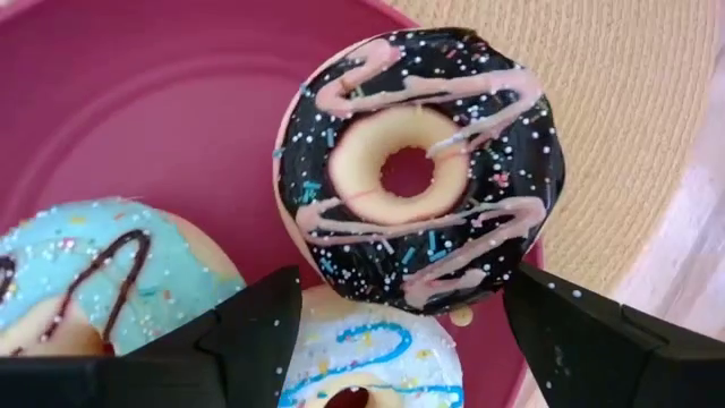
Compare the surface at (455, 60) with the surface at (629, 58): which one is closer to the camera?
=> the surface at (455, 60)
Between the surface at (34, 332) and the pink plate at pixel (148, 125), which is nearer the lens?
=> the surface at (34, 332)
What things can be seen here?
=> Three donuts, a dark pink plate, a tan woven mat, black gripper fingers
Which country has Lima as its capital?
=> Peru
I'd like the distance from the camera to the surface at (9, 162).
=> 10.1 centimeters
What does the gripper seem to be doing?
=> It seems to be picking up or placing a toy-like donut at a plate.
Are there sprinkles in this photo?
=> Yes, there are.
